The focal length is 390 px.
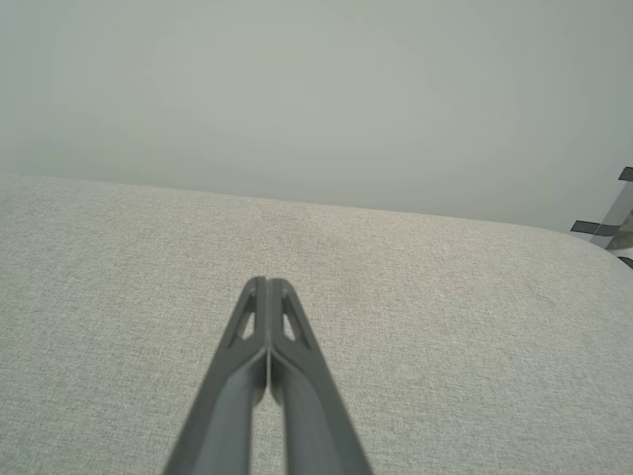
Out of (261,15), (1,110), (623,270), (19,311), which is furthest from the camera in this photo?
(1,110)

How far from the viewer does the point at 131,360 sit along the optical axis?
0.241 metres

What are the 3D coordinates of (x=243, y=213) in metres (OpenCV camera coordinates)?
(-0.080, -0.026, 0.424)

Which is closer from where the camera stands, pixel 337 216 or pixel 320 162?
pixel 337 216

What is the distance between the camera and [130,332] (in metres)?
0.258

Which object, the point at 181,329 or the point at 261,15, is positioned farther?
the point at 261,15

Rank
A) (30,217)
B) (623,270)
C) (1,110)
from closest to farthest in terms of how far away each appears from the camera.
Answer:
(30,217) < (623,270) < (1,110)

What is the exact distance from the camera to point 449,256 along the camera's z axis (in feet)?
1.326

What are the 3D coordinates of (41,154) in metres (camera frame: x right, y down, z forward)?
(-0.526, -0.162, 0.680)

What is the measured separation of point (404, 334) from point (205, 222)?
0.221m

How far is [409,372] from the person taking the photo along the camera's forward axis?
273mm

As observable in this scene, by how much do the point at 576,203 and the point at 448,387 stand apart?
504 millimetres

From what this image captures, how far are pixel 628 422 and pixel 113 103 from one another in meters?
0.725

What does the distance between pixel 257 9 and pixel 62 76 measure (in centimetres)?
34.7

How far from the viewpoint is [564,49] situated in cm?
53.1

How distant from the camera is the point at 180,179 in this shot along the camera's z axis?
68.1cm

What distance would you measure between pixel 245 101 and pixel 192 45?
4.29 inches

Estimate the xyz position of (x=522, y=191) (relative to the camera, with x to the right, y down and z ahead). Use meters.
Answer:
(0.308, -0.069, 0.642)

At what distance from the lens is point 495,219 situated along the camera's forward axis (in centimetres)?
67.1

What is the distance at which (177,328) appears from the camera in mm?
269

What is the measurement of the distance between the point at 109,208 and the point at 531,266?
0.435 meters

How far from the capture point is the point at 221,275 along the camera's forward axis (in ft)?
1.063

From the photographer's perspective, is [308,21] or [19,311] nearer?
[19,311]
